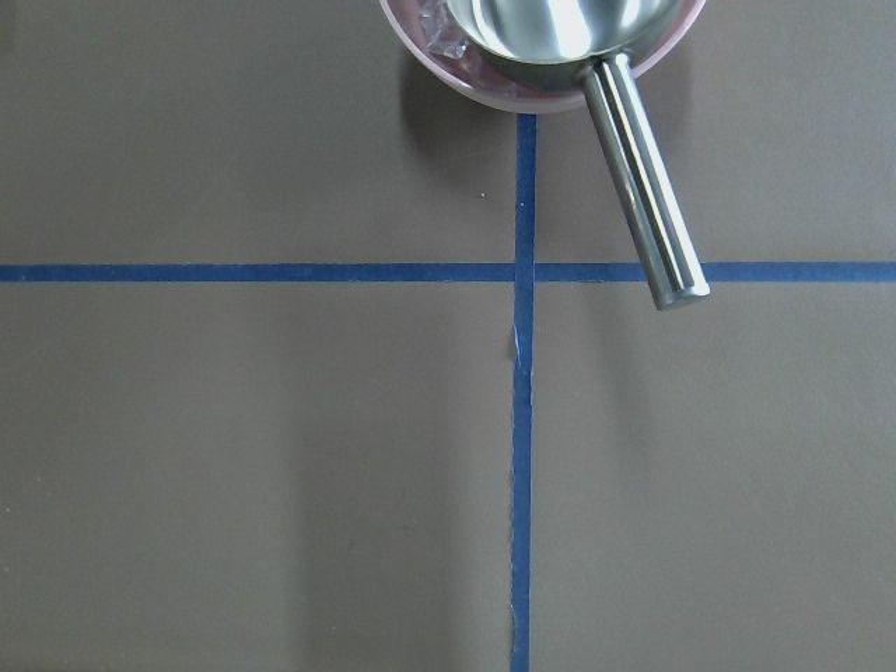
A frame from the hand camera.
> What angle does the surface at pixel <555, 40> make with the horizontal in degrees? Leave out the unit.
15
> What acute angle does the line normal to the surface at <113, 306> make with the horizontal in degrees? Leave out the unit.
90
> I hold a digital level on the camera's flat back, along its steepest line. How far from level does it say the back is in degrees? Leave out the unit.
7
